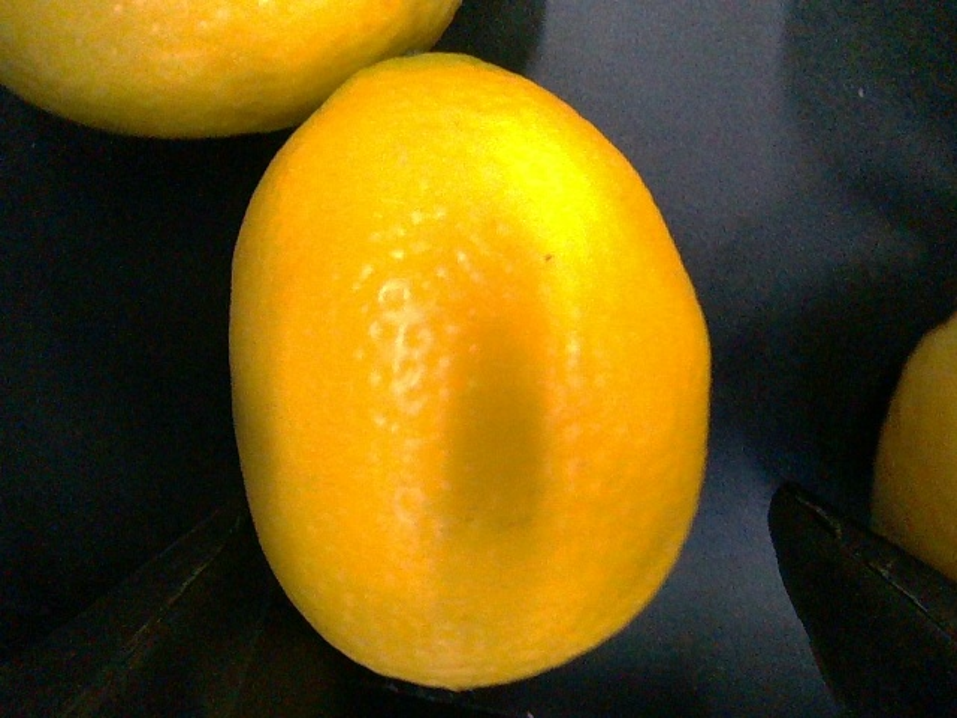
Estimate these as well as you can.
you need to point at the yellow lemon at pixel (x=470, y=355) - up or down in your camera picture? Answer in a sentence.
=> Nudge it up.
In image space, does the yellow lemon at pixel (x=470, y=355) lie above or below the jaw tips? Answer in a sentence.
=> The yellow lemon at pixel (x=470, y=355) appears above the jaw tips in the photo.
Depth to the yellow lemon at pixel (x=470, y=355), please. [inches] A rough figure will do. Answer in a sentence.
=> Its depth is about 2 inches.
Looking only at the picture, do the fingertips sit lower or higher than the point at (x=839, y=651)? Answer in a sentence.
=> The fingertips are higher in the picture.
